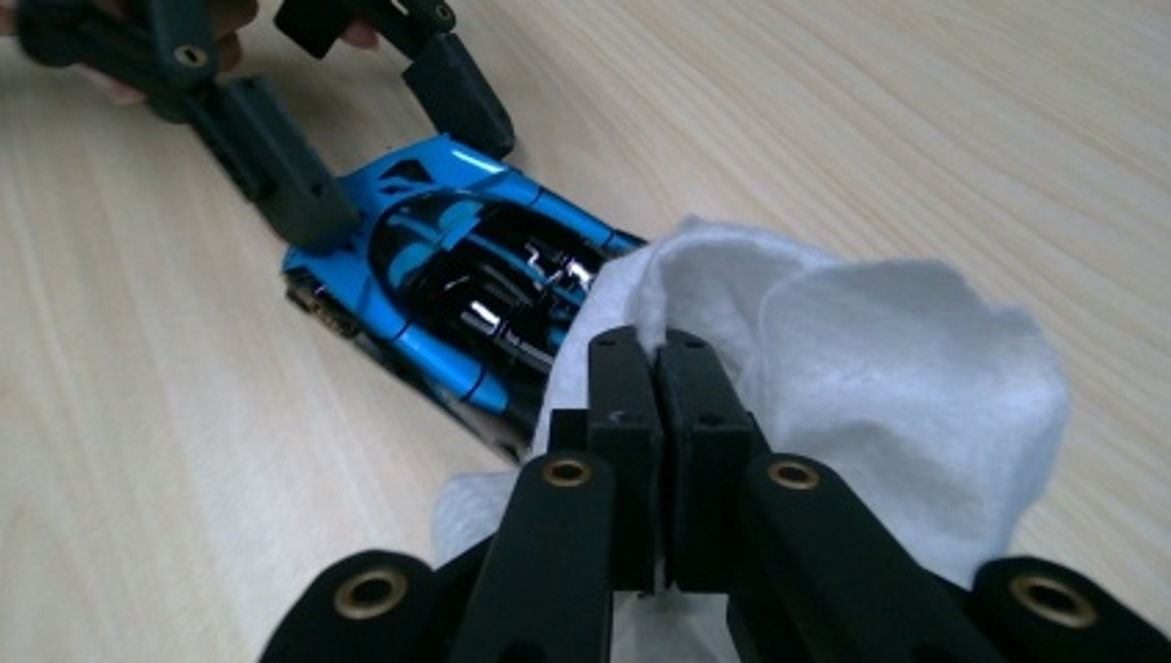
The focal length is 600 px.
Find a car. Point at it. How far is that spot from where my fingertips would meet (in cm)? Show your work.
Where the fingertips would meet: at (632, 366), depth ≈ 11.2 cm
Car: at (454, 283), depth ≈ 14.9 cm
Ahead = object depth - fingertip depth = 14.9 - 11.2 = 3.7 cm
Right of the fingertips ≈ -4.1 cm
Down from the fingertips ≈ -1.8 cm
Straight-line distance = sqrt(ahead^2 + right^2 + down^2) = sqrt(3.7^2 + (-4.1)^2 + (-1.8)^2) = 5.8 cm
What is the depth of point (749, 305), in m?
0.124
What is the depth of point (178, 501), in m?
0.150
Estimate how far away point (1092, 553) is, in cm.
13.9
